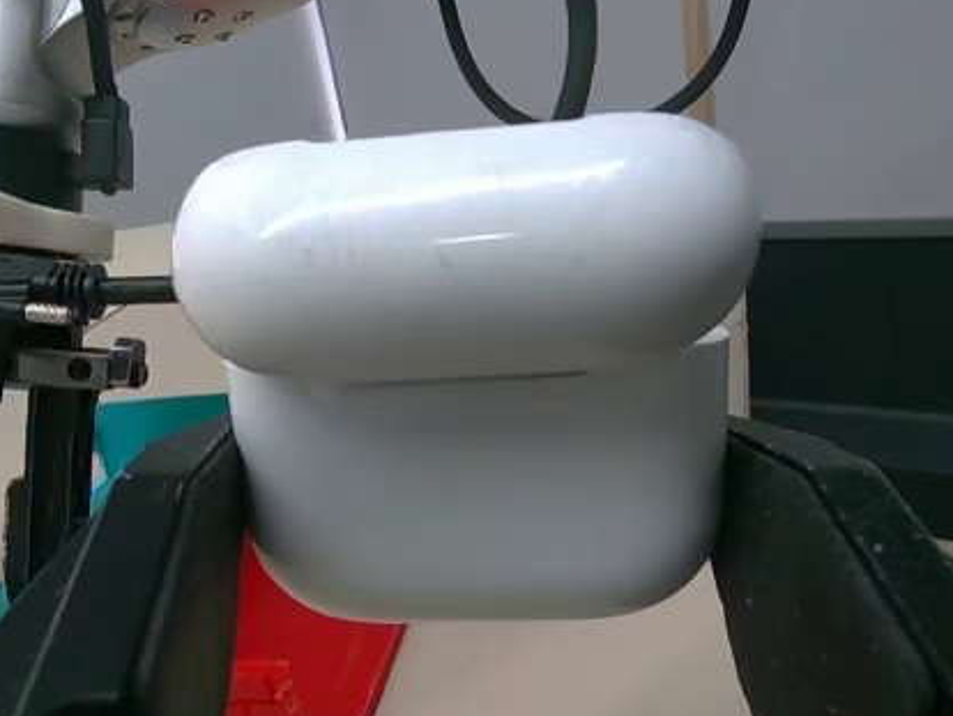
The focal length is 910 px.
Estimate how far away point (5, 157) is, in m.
0.212
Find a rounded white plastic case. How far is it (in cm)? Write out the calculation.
Position in the image: (475, 410)
Edge pixels: (230, 399), (725, 354)
Span in pixels = sqrt((725 - 230)**2 + (399 - 354)**2) = 497 px
Actual span ~ 4.7 cm
Depth = focal length * actual span / span in pixels = 910 * 4.7 / 497 = 8.6 cm
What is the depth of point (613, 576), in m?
0.087
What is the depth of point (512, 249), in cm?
7.0
